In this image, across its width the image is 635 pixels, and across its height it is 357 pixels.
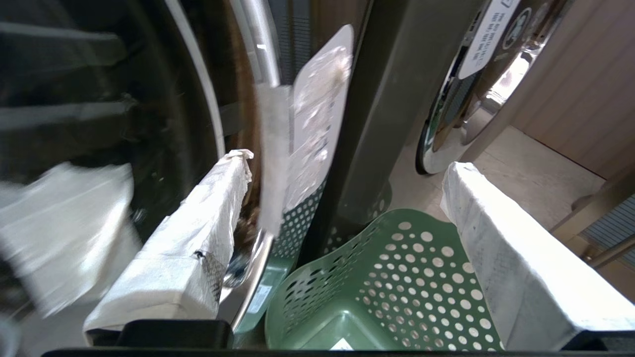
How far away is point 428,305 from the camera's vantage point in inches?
20.50

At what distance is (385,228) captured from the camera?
509mm

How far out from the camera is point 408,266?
1.695 ft

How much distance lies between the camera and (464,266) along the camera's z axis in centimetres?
45.8

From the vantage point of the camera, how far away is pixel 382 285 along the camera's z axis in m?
0.563

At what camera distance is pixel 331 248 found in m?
0.458

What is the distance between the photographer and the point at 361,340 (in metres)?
0.634

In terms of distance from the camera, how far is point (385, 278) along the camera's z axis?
1.813 feet
